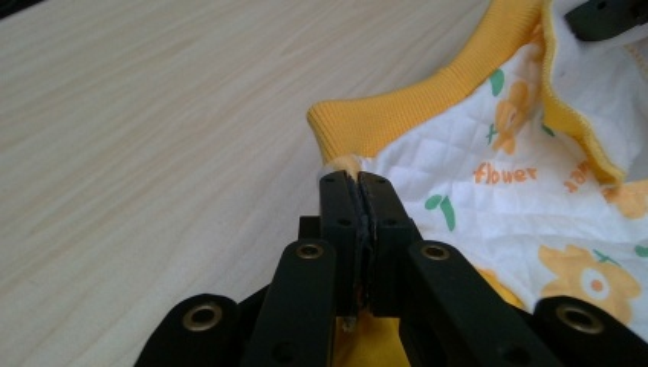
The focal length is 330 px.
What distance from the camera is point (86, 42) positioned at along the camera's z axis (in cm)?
23.7

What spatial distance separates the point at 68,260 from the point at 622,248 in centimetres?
27.9

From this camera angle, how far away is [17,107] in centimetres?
21.0

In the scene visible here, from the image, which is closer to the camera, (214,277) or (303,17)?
(214,277)

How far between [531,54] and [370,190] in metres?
0.10

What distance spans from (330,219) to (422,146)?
5.5 cm

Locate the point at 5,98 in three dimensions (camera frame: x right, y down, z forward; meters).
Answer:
(-0.206, -0.055, 0.213)

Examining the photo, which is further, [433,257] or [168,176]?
[168,176]

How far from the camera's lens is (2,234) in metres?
0.17

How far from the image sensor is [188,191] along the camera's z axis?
184mm

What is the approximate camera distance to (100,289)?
0.527 feet

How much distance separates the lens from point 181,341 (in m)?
0.05

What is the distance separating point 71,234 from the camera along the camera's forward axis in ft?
0.57

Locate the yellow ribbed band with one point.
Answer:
(382, 129)

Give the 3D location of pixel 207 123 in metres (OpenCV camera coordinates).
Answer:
(-0.073, -0.038, 0.206)

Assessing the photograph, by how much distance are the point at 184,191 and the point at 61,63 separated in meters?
0.14

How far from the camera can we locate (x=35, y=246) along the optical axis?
0.17 meters

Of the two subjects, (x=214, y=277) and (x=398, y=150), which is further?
(x=214, y=277)
